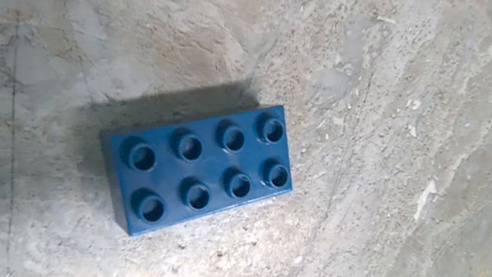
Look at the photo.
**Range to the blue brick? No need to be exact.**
It's about 6 inches away.

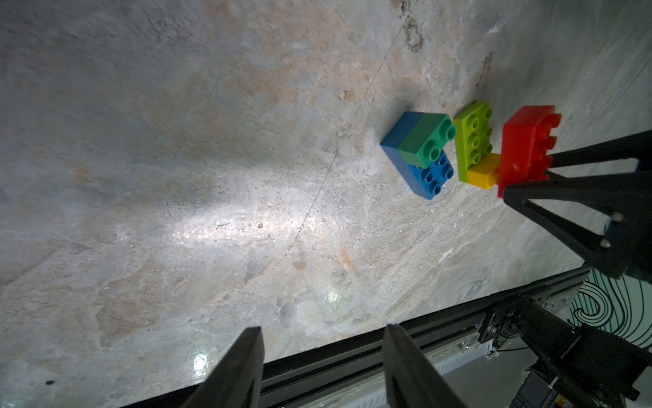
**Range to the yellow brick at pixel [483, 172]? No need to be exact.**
It's about 8 inches away.

